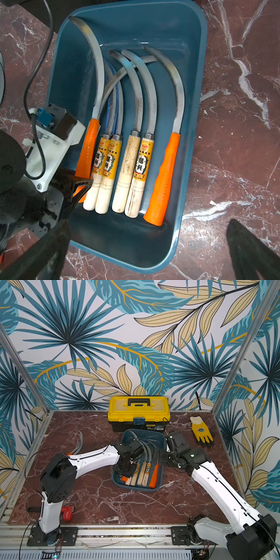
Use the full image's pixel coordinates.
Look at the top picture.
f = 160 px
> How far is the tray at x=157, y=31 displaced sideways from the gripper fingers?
1.5 cm right
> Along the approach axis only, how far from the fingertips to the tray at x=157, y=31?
about 25.9 cm
